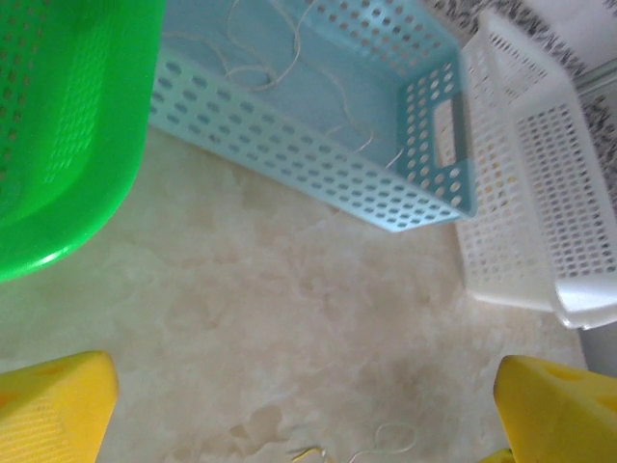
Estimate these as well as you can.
The depth of pixel (563,343) is 55.9 cm.
Straight-line distance, pixel (481,62) to pixel (173,116): 33.2 cm.
The camera sees pixel (290,73) at a depth of 35.0 cm.
Pixel (173,116) has a depth from the camera of 24.2 cm.
